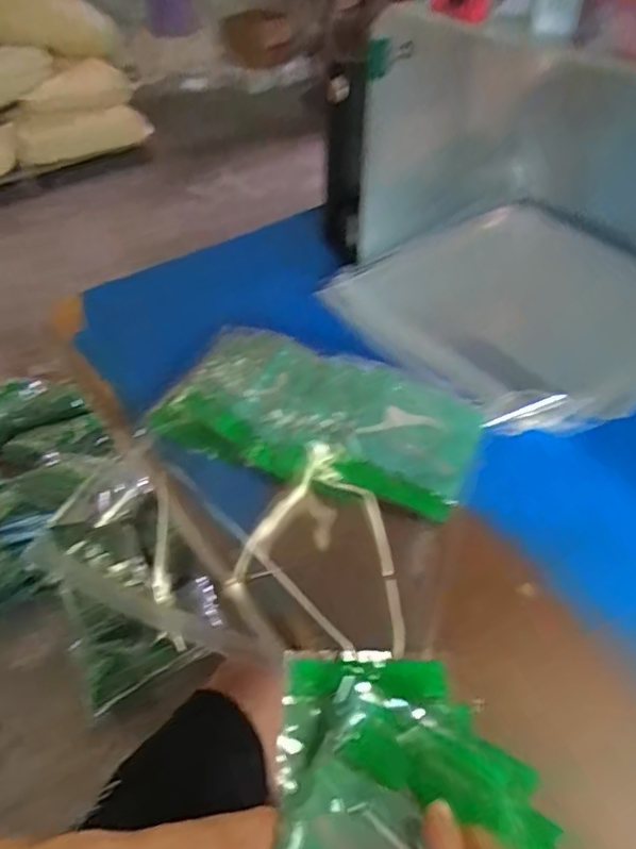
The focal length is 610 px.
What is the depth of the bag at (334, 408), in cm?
55.8
